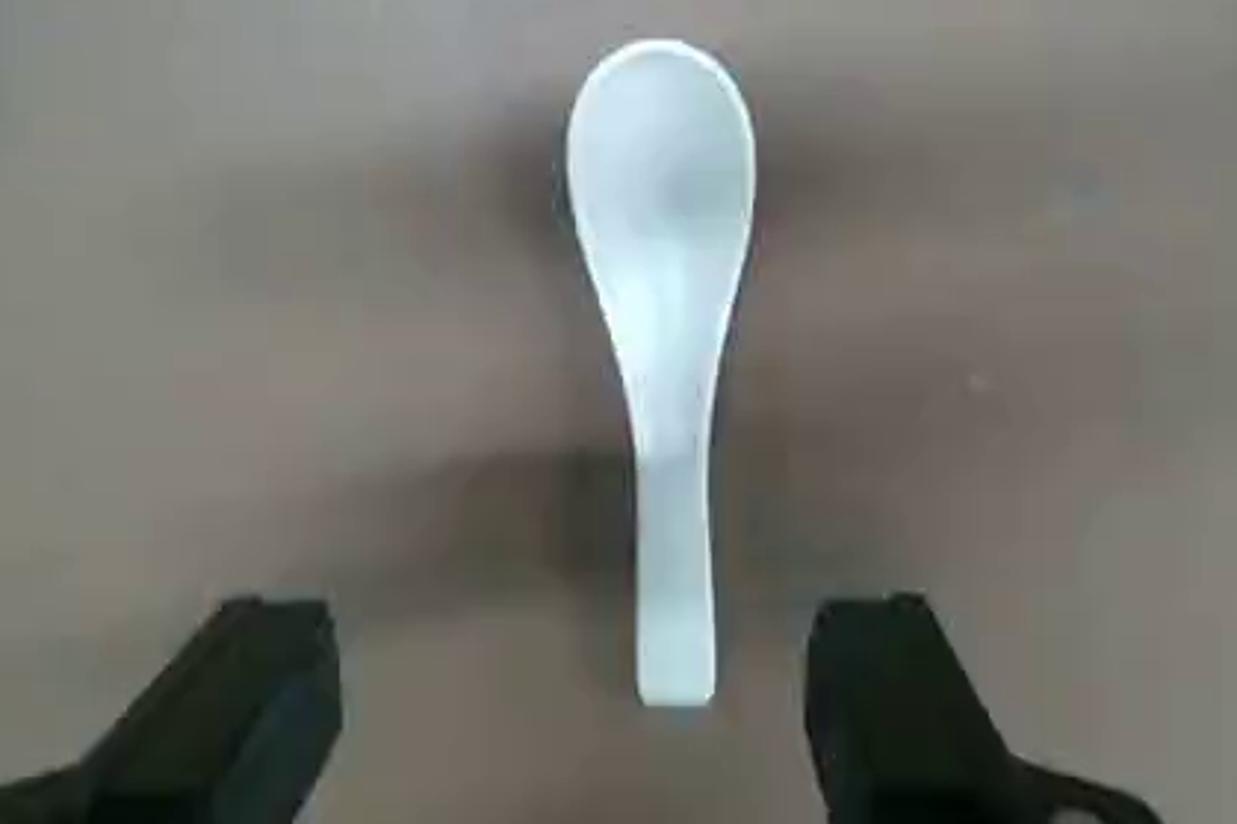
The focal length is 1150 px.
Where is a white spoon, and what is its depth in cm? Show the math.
Location: (668, 349)
Edge pixels: (659, 39), (659, 707)
Size in pixels = 707 - 39 = 668 px
Physical size ≈ 14.4 cm
Depth = focal length · physical size / size in pixels = 1150 · 14.4 / 668 = 24.8 cm
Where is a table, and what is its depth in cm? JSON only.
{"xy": [149, 290], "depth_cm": 23.3}
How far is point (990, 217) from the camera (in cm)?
23.3
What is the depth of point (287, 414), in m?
0.239
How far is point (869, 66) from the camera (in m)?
0.226
